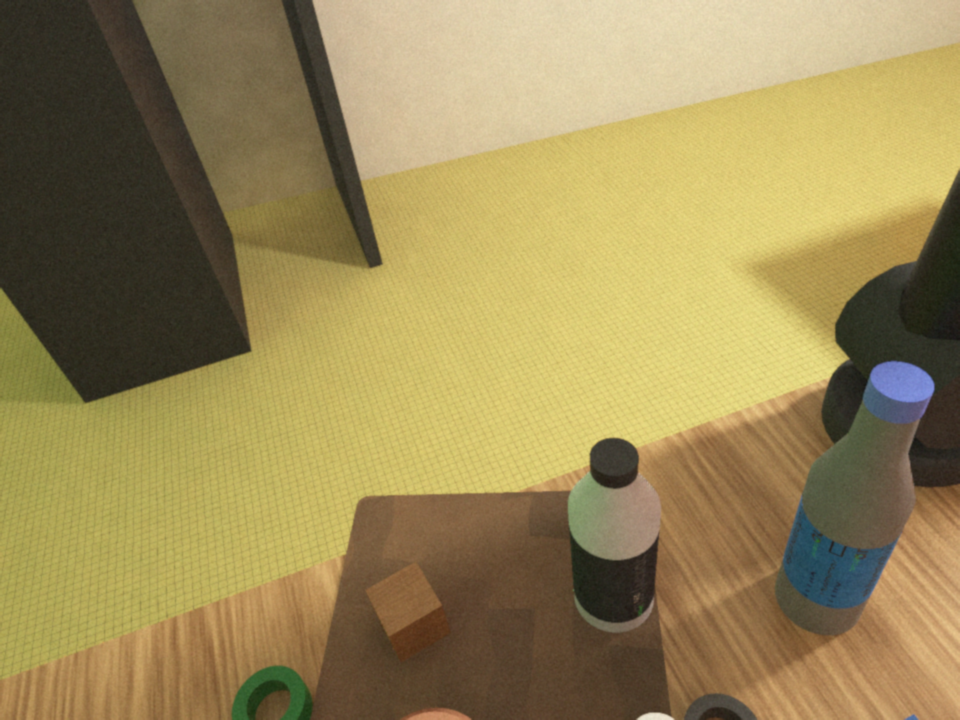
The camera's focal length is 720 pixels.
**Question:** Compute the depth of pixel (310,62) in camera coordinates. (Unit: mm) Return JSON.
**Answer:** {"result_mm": 1824}

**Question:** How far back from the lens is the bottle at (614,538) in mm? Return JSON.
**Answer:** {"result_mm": 458}

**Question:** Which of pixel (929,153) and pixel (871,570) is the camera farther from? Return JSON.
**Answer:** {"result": "pixel (929,153)"}

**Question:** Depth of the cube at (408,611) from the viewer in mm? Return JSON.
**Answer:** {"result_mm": 526}

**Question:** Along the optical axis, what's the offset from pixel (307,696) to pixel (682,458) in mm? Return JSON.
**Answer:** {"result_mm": 128}

